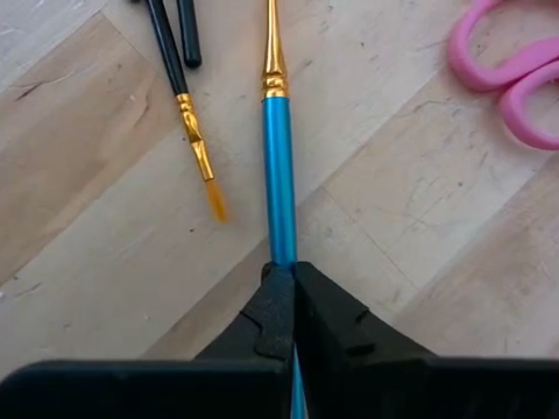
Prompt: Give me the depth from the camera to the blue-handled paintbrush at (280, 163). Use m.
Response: 0.106 meters

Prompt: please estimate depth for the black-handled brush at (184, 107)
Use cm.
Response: 10.7 centimeters

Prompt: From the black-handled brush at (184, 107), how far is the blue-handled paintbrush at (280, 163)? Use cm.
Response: 3.2 centimeters

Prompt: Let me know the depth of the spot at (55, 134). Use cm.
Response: 10.3 centimeters

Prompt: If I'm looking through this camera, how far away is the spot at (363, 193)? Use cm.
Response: 11.5 centimeters

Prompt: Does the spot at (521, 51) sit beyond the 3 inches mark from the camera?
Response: yes

